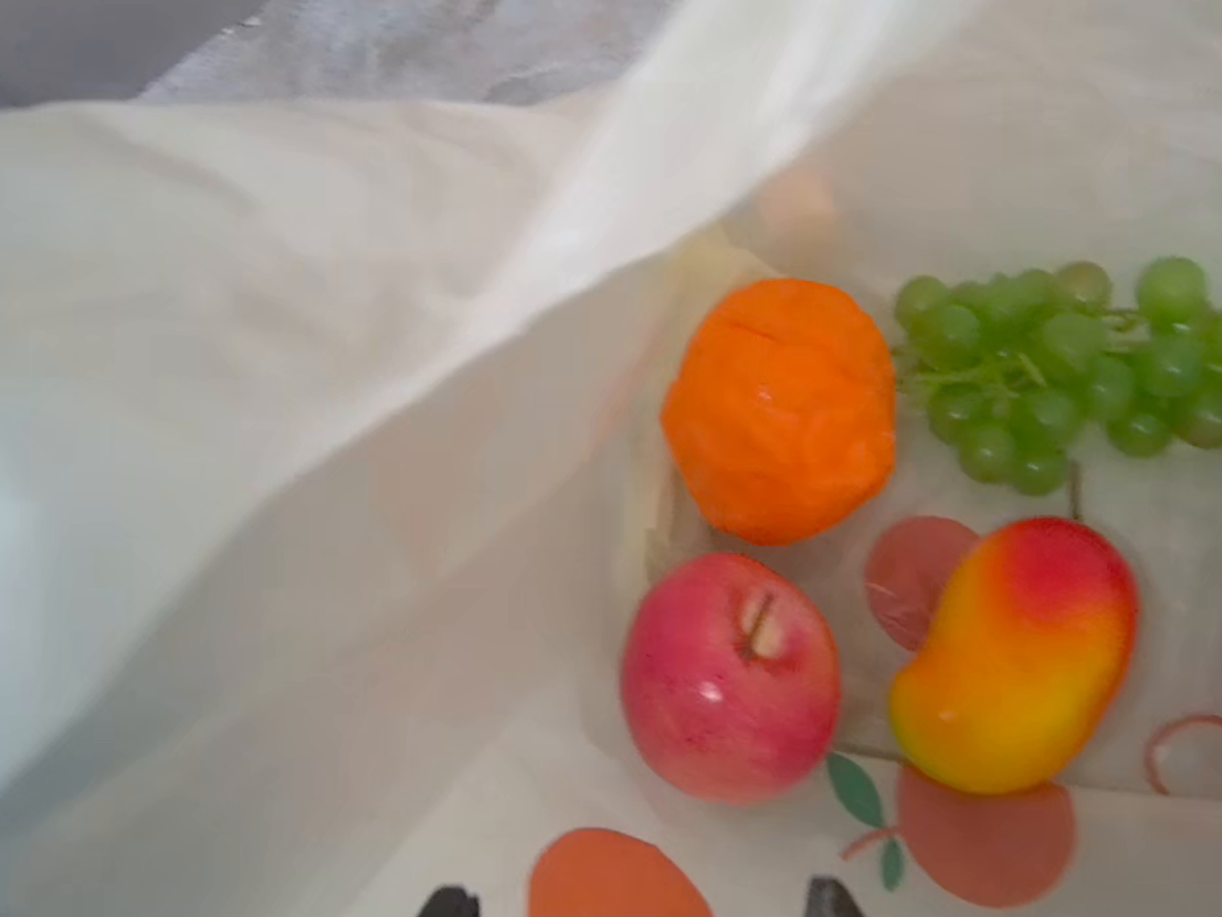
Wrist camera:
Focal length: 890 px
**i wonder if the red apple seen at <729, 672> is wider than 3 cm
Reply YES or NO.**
YES.

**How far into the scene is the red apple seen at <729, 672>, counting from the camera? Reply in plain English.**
Approximately 22.5 cm.

